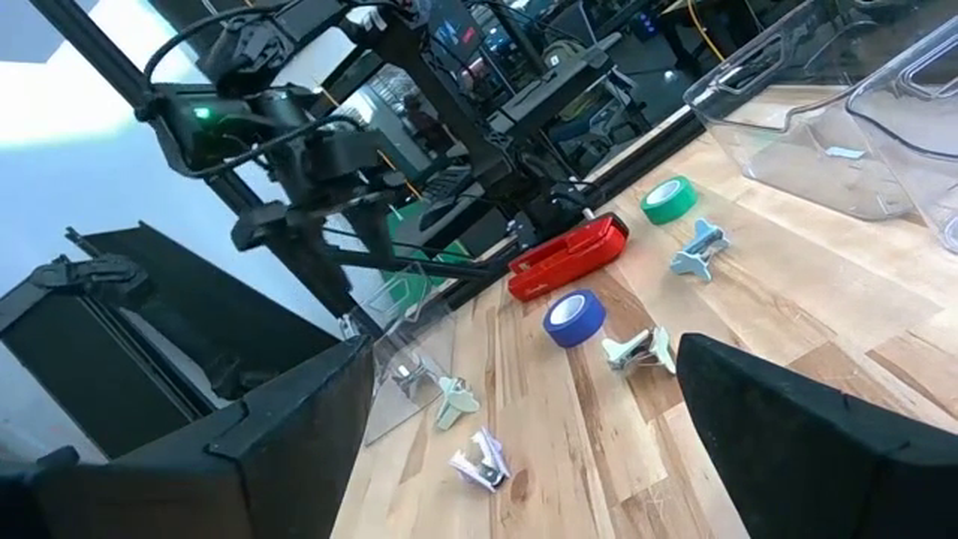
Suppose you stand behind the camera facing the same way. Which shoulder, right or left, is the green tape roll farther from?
left
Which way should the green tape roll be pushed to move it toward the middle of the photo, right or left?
left
